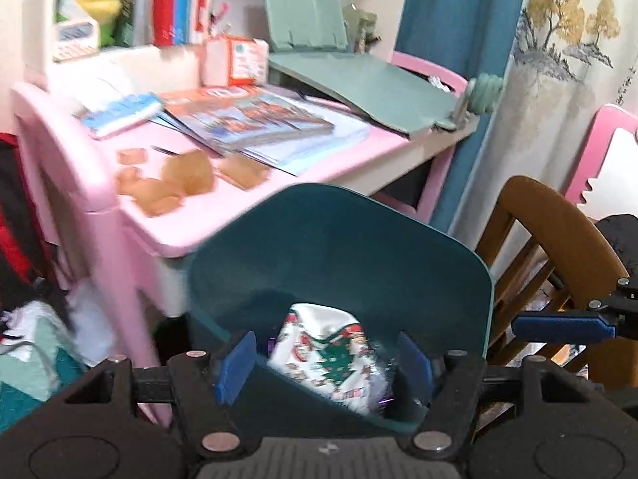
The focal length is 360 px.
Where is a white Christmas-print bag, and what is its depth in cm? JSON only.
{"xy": [326, 357], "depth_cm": 42.1}
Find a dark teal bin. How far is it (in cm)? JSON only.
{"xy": [331, 241], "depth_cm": 39.9}
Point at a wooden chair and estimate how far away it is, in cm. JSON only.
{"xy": [567, 237], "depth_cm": 38.4}
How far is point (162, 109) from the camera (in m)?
0.449
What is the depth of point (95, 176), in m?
0.247
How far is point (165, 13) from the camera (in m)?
0.440
